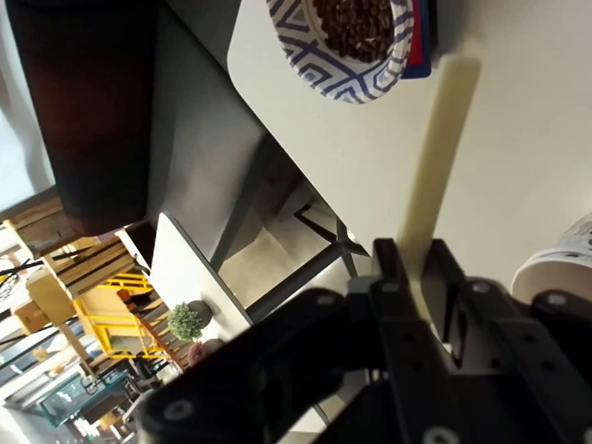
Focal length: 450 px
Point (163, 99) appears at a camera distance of 1453 mm.
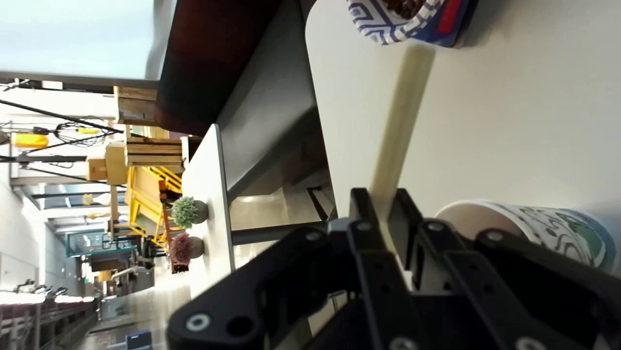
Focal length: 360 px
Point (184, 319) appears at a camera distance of 84 mm.
